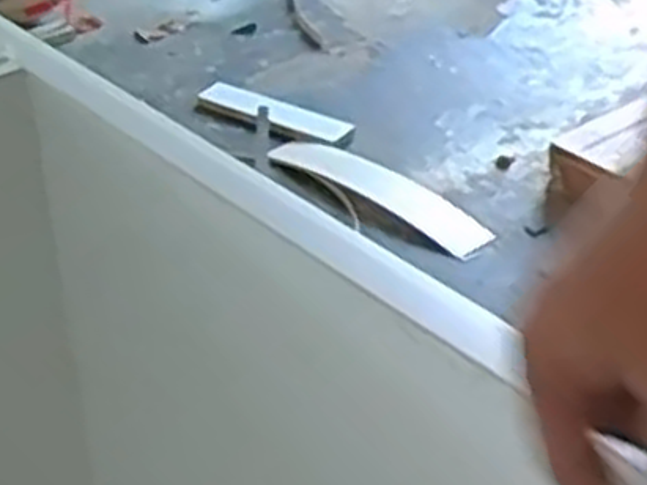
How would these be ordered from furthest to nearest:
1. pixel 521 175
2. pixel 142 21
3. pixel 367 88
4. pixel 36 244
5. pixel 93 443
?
1. pixel 142 21
2. pixel 367 88
3. pixel 521 175
4. pixel 93 443
5. pixel 36 244

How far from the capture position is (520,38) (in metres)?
1.86

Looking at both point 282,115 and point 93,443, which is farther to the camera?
point 282,115

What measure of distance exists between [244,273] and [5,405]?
17.0 centimetres

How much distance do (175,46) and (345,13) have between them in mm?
309

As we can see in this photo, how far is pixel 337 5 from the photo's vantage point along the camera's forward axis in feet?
6.58

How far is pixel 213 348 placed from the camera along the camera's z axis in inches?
28.86

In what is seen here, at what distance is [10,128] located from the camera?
63.0cm

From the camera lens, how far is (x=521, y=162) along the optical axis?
1.53 metres

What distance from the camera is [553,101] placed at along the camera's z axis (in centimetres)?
167.8

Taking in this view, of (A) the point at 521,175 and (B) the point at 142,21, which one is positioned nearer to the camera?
(A) the point at 521,175

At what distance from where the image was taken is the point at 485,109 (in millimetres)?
1661

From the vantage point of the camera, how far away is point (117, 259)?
69.4 centimetres

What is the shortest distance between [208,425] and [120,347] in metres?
0.08

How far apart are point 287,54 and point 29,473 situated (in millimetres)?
1171

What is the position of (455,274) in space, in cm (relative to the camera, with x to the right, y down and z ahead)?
(14.9, 3.7, 133.7)

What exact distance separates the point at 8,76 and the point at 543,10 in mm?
1457

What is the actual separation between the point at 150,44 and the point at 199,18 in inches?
5.53

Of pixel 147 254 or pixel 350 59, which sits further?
pixel 350 59

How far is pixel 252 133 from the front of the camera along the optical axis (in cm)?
160.6

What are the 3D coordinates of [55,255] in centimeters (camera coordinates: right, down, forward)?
(-15.8, 0.8, 68.2)

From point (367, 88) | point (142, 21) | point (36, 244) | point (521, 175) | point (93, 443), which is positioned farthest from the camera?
point (142, 21)

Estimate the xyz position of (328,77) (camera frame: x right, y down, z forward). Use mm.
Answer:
(7, -245, 1752)
